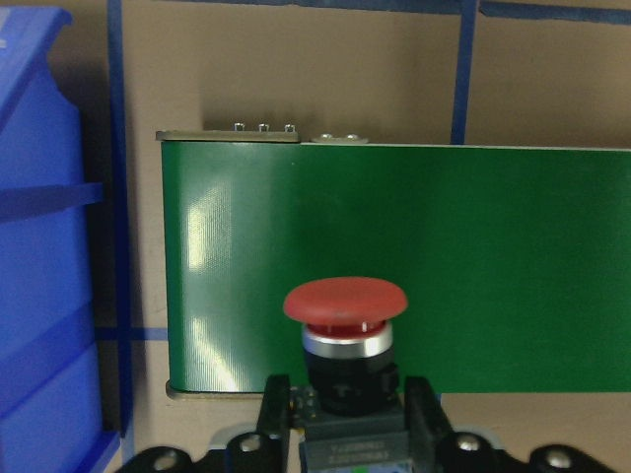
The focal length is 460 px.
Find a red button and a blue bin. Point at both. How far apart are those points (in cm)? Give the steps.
Red button: pixel (333, 301), depth ≈ 14.7 cm
Blue bin: pixel (51, 429), depth ≈ 27.8 cm
Gap across the image ≈ 19.3 cm
Depth gap = 27.8 − 14.7 = 13.1 cm
Distance = √(gap across the image² + depth gap²) = √(19.3² + 13.1²) = 23.3 cm
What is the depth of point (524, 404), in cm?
36.7
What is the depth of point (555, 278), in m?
0.28
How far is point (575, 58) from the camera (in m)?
0.32
